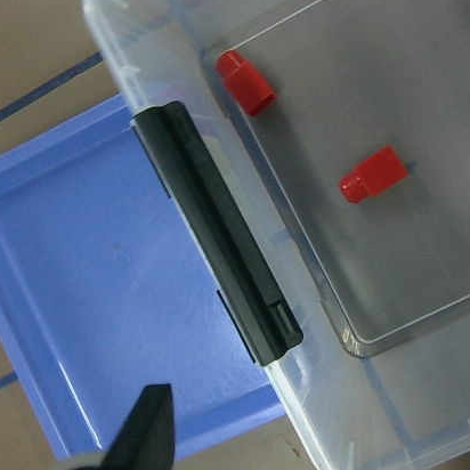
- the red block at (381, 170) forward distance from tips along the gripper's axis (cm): 30.4
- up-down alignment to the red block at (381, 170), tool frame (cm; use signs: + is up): +5.0
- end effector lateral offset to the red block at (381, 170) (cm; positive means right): +6.1
